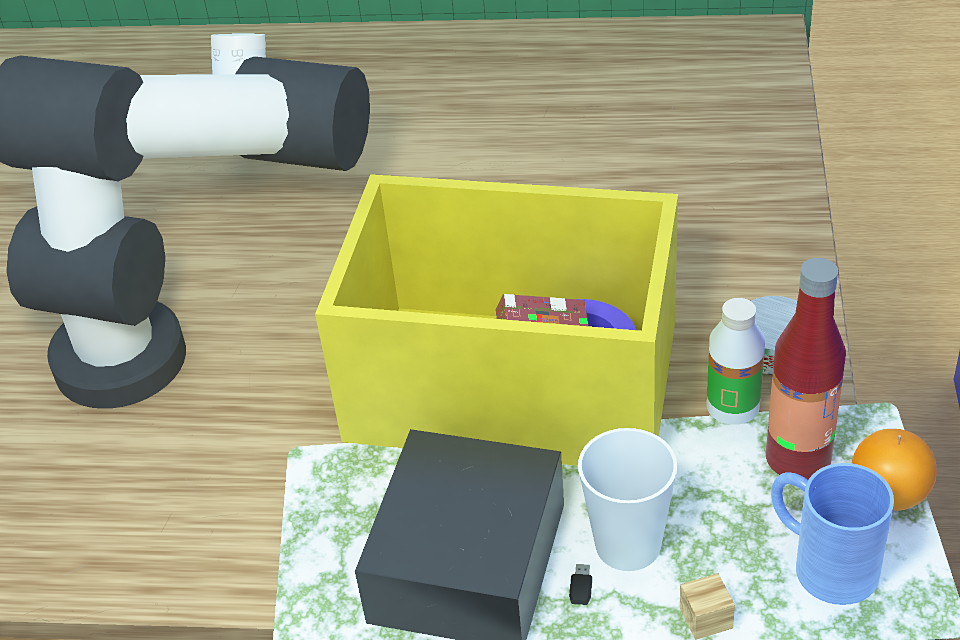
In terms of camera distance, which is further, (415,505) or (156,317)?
(156,317)

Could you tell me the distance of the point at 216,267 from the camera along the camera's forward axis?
63.87 inches

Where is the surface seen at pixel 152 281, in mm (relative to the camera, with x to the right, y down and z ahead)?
(-321, -38, 1444)

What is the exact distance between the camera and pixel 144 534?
1.356m

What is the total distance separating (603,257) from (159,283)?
43.9cm

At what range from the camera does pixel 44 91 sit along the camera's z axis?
1.313m

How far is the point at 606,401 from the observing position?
130.8 cm

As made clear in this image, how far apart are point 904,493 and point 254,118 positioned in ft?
2.278

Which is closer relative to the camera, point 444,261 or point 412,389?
point 412,389

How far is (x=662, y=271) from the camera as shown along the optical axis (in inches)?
51.54

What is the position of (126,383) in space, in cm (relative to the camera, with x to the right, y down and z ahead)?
(-34.9, 6.3, 145.5)

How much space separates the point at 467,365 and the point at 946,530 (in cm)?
111.7

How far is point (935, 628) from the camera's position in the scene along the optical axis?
1.220m

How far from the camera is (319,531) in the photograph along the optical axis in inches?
52.83

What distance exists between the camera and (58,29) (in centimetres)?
200.9

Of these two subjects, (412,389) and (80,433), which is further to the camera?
(80,433)

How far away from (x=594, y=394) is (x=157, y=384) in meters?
0.458
